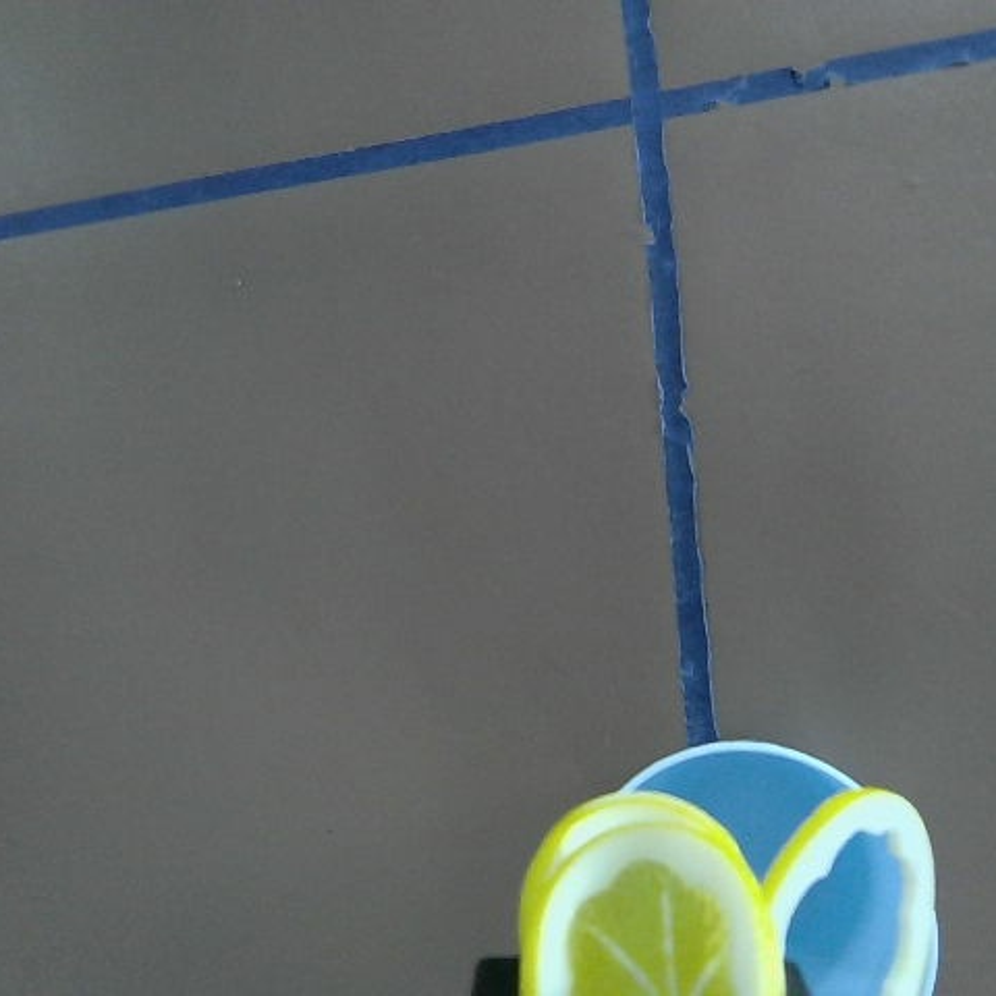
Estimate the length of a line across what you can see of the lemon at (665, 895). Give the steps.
Physical size: about 3.2 cm
Edge pixels: (528, 895), (760, 895)
Apparent size = 760 - 528 = 232 px
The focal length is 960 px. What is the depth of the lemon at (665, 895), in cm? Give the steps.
Depth = focal length * physical size / apparent size = 960 * 3.2 / 232 = 13.2 cm
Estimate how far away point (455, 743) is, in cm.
31.0
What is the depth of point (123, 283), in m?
0.356
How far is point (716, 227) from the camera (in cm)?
30.9
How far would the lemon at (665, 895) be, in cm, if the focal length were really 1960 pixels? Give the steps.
Depth = focal length * physical size / apparent size = 1960 * 3.2 / 232 = 27.0 cm
